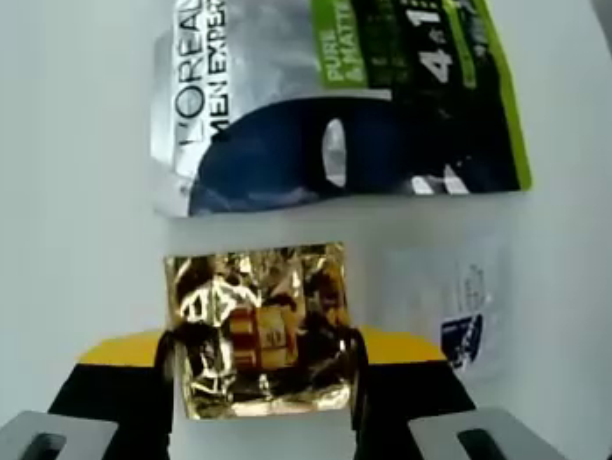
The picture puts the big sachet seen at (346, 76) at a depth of 13.1 cm.
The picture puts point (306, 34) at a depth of 12.9 cm.
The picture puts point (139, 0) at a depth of 12.2 cm.
